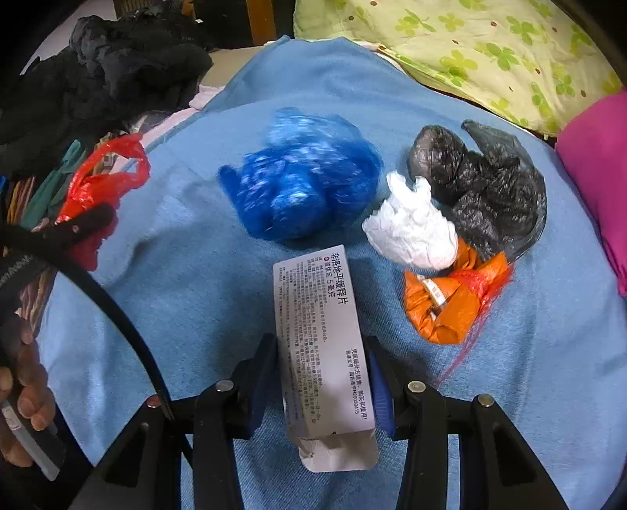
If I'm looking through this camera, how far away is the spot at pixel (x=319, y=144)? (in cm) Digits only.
13.5

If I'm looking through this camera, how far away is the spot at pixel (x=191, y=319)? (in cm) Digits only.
14.3

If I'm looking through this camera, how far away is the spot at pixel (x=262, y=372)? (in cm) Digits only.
8.6

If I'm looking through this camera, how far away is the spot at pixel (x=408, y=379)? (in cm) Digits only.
7.9

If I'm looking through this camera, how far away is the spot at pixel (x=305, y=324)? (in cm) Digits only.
11.3

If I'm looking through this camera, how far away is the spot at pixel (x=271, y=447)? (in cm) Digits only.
10.4

